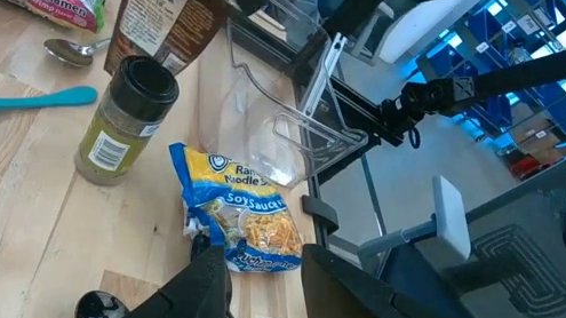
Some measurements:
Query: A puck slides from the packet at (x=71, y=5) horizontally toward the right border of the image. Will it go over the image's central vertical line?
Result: yes
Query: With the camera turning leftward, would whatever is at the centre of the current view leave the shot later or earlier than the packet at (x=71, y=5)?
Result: earlier
